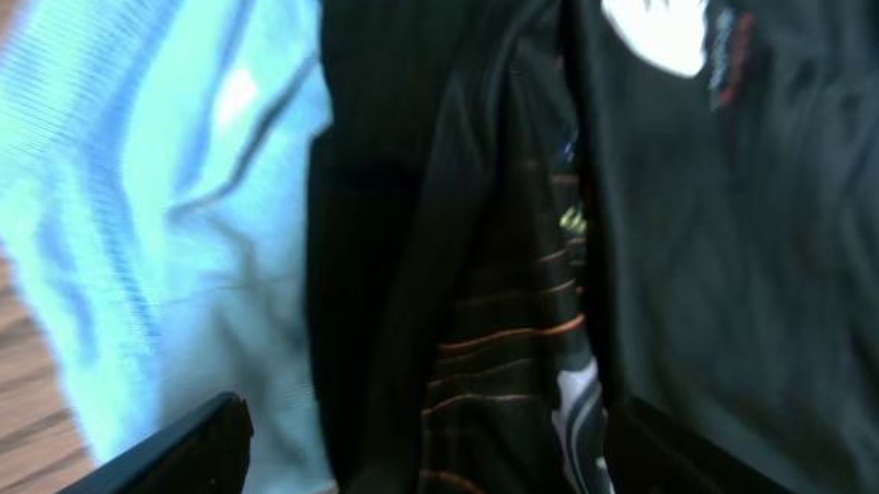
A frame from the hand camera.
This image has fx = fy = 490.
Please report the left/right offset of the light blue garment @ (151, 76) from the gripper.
2.6 inches to the left
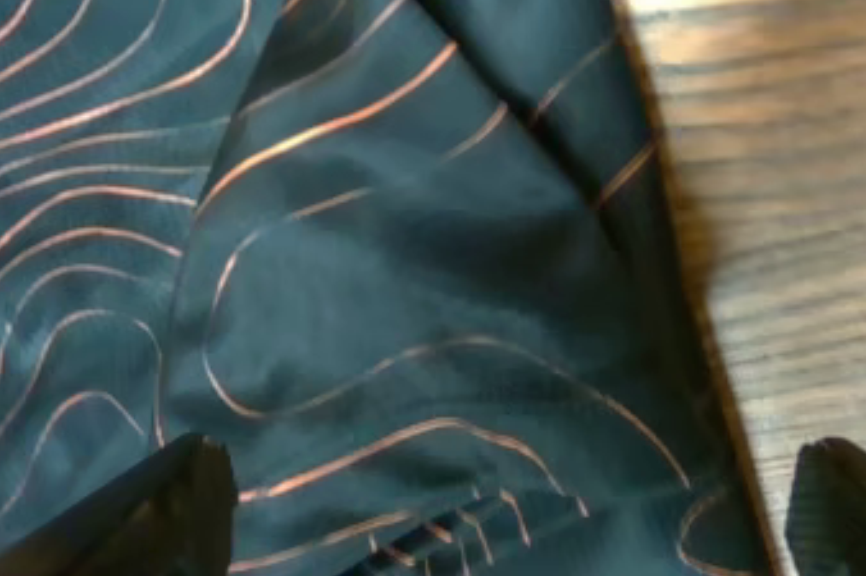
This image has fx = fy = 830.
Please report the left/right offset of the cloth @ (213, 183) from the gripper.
2.2 inches to the left
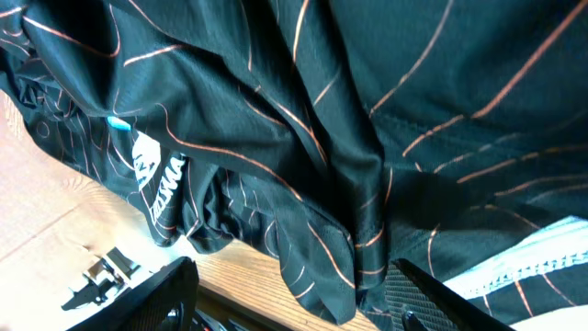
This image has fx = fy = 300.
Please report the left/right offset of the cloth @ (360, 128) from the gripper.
0.8 inches to the right
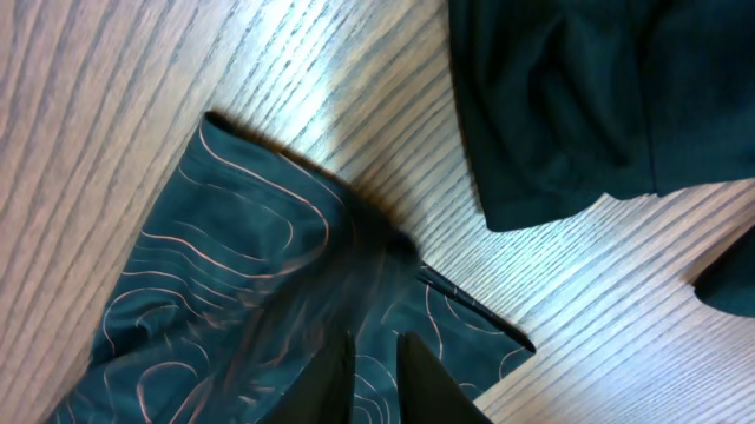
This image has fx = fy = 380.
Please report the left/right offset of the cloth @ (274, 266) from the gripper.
2.1 inches to the left
